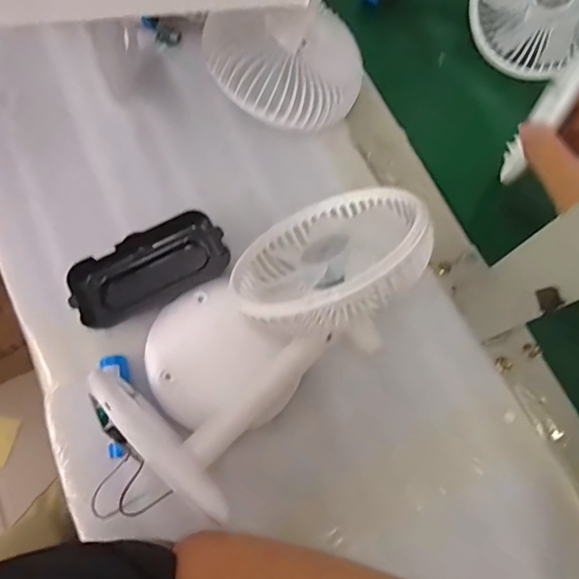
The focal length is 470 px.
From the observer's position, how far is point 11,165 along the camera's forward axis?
37.6cm

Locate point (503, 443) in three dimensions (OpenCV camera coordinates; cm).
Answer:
(14.7, 10.5, 32.2)

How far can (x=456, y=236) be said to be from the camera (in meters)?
0.376

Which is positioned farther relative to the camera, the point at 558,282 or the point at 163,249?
the point at 163,249

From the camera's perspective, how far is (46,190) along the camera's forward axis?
0.378 metres

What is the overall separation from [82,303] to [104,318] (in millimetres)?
18

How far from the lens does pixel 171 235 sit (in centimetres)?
34.8

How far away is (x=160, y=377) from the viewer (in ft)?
1.056

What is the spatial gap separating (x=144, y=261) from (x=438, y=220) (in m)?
0.233

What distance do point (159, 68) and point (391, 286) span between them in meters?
0.291

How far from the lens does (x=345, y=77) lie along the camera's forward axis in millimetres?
384

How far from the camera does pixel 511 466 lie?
1.032 ft

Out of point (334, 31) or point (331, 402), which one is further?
point (334, 31)

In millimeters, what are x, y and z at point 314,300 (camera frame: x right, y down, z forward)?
(13, 6, 245)

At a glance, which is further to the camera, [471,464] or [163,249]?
[163,249]

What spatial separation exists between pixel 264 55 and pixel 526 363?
0.298 meters

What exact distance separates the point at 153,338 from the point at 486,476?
9.62 inches

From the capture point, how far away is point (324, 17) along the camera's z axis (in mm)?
377

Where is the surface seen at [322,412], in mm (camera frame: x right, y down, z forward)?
(24, 88, 337)

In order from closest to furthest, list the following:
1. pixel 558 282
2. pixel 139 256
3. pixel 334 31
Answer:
pixel 558 282
pixel 139 256
pixel 334 31

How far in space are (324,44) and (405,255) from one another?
21.9cm

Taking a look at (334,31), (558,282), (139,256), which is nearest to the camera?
(558,282)

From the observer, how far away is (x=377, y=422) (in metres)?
0.334
